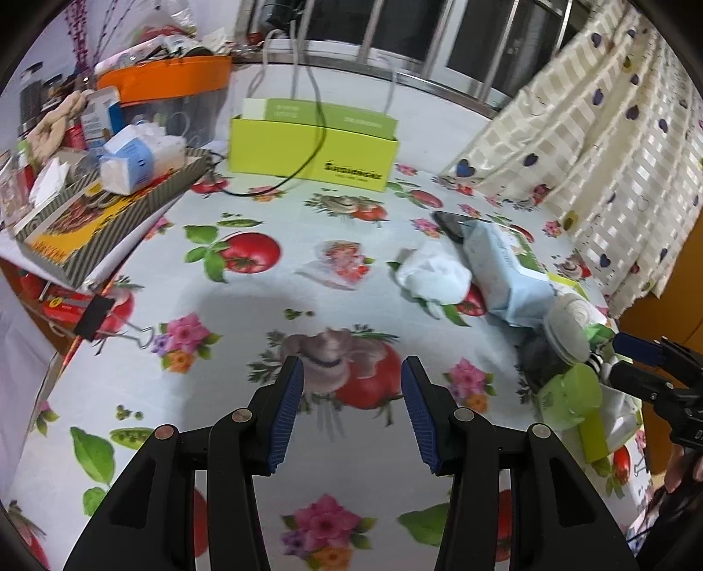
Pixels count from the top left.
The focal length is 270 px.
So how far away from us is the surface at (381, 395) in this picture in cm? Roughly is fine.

Approx. 19 centimetres.

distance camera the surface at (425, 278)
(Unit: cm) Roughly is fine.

Approx. 25 centimetres.

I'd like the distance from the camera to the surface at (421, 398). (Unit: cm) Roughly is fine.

Approx. 9 centimetres.

